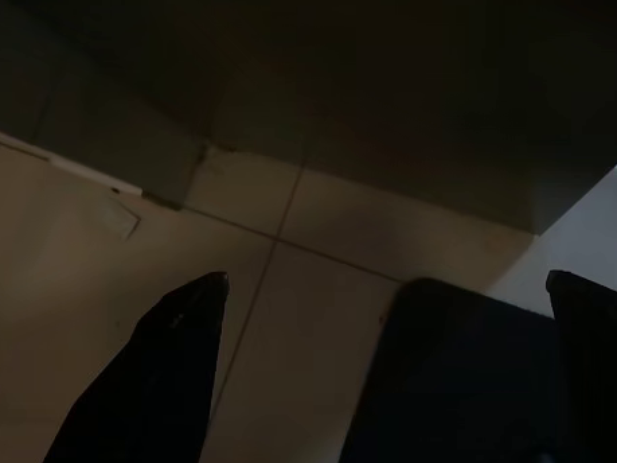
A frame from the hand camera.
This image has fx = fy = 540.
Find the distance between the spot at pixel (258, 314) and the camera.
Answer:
784 millimeters
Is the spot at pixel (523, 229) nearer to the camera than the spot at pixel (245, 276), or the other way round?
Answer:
The spot at pixel (523, 229)
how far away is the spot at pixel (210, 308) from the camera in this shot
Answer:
100 millimeters
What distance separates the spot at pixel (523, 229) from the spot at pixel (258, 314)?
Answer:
385 millimeters
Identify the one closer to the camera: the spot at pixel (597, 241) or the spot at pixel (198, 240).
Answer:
The spot at pixel (597, 241)
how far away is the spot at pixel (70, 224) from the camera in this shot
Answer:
894 millimeters
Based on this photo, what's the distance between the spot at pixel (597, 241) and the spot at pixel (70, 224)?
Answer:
786 millimeters
